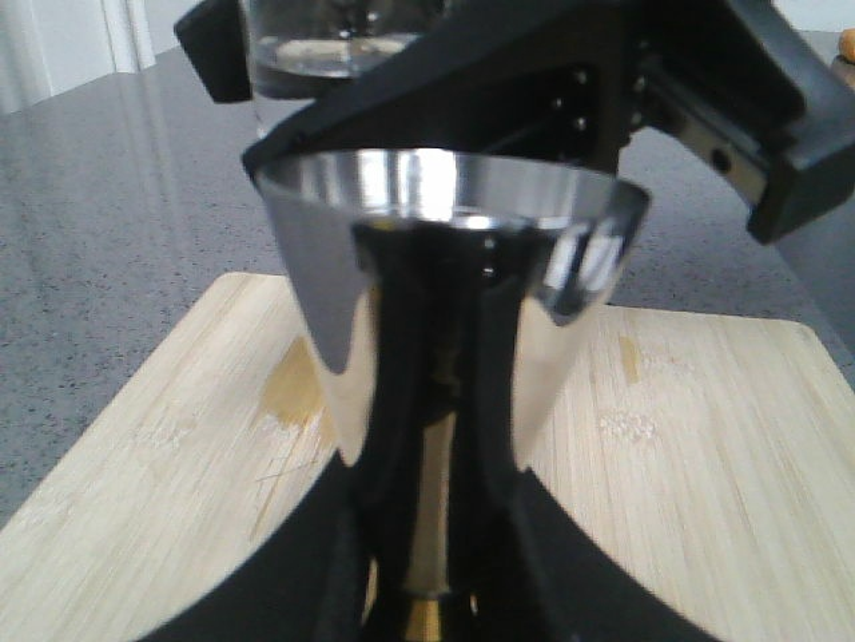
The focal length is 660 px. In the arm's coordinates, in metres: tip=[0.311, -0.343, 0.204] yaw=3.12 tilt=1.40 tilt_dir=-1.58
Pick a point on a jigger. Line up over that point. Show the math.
Jigger: pixel (449, 273)
Going straight down, the gripper lands: below the picture
Error right in the picture ≈ 0.004 m
Error up in the picture ≈ -0.033 m, ignoring height (the point only appears above the landing spot because of the viewpoint)
Picture right, in the arm's axes = (cos(yaw), sin(yaw)) = (cos(3.12), sin(3.12)) = (-1.000, 0.022)
Picture up, in the arm's axes = (-sin(yaw), cos(yaw)) = (-0.022, -1.000)
Move = error right × picture right + error up × picture up = 0.004 × (-1.000, 0.022) + (-0.033) × (-0.022, -1.000) = (-0.003, 0.033) m
Target = tip + move = (0.311, -0.343) + (-0.003, 0.033) = (0.308, -0.310) m
Distance to move = √((-0.003)² + 0.033²) = 0.033 m
Lined up already (within 0.02 m)? 0.033 ≥ 0.02, so no
